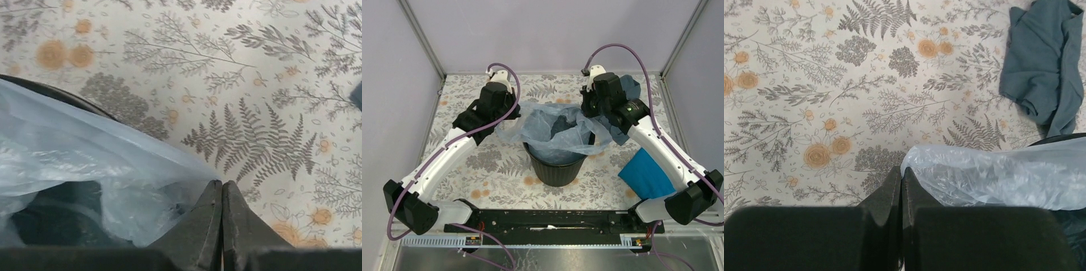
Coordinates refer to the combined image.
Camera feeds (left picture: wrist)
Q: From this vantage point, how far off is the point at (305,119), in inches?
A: 15.4 in
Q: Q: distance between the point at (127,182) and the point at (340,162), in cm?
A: 30.0 cm
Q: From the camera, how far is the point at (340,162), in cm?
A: 37.8 cm
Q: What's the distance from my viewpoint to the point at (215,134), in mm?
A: 412 mm
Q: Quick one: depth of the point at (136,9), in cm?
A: 45.0 cm
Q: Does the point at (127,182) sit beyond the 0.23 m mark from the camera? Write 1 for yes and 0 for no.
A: 0
